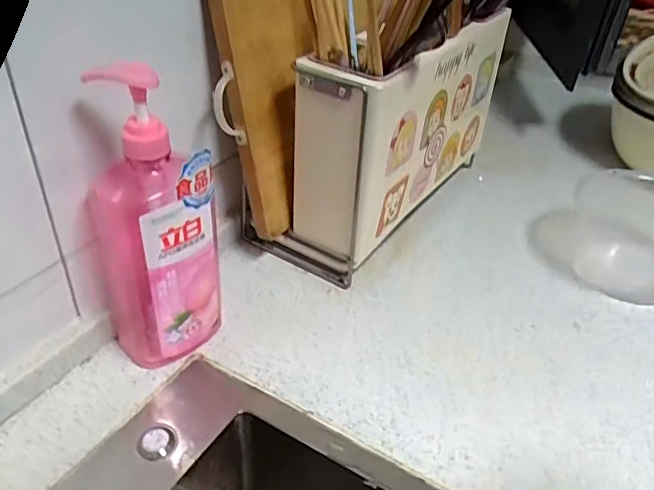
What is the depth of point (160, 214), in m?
0.441
